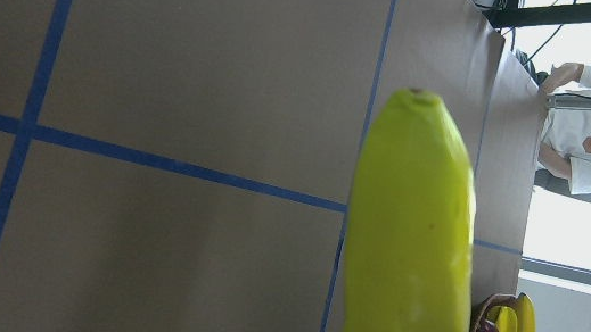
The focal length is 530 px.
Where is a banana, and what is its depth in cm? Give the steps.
Location: (408, 254)
Edge pixels: (346, 246), (472, 250)
Apparent span = √((472 - 346)² + (250 - 246)²) = 126 px
Physical span ≈ 2.9 cm
Depth = focal length · physical span / apparent span = 530 · 2.9 / 126 = 12.2 cm
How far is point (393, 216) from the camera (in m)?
0.12
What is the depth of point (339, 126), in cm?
62.5
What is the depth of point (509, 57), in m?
1.08
